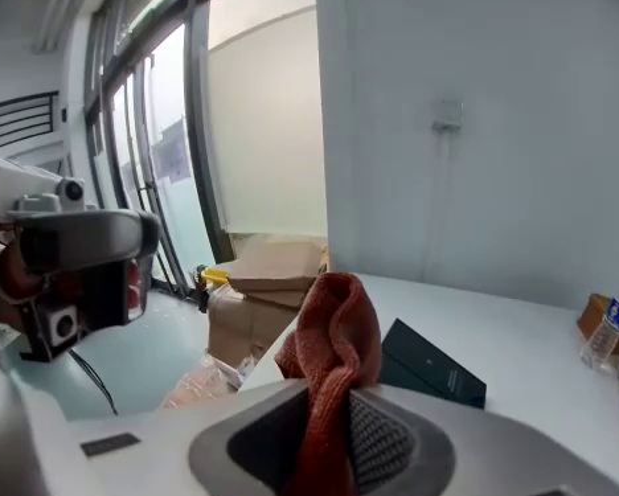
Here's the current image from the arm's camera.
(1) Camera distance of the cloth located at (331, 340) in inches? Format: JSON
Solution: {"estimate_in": 4}
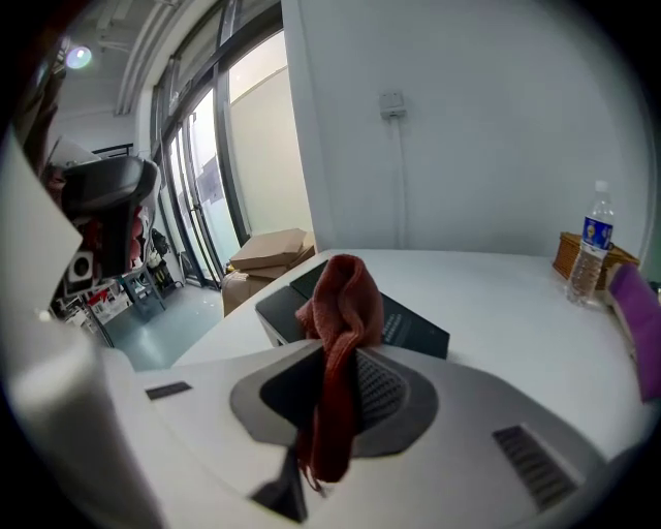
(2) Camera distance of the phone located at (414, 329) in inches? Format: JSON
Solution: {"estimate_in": 6}
